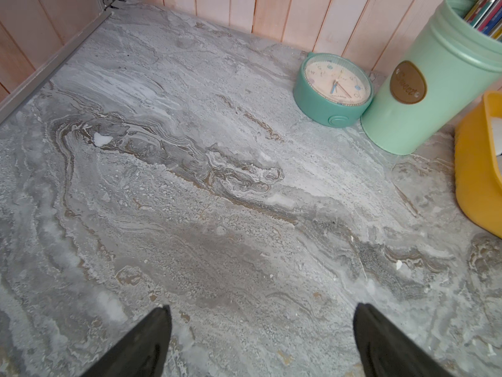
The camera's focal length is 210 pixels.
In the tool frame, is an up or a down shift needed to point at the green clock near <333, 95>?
up

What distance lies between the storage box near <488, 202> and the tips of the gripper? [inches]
13.4 inches

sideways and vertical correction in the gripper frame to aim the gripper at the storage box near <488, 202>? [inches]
right by 11.4 inches / down by 1.7 inches

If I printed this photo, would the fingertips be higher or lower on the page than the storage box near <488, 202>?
lower

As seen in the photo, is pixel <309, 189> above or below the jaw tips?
above

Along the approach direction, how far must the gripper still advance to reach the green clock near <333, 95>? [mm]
283 millimetres

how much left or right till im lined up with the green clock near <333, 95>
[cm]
right by 10.8 centimetres

